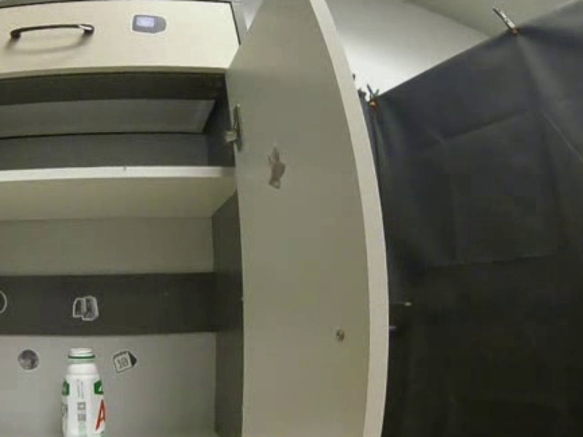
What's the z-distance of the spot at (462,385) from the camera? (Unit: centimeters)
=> Roughly 109.7 centimeters.
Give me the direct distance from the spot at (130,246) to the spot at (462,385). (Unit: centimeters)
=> Just about 100.1 centimeters.
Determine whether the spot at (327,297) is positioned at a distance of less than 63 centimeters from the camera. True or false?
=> True.
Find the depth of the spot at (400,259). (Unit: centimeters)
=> The spot at (400,259) sits about 136.6 centimeters away.
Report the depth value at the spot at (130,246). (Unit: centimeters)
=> About 67.8 centimeters from the camera.
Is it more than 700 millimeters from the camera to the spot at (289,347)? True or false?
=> False.
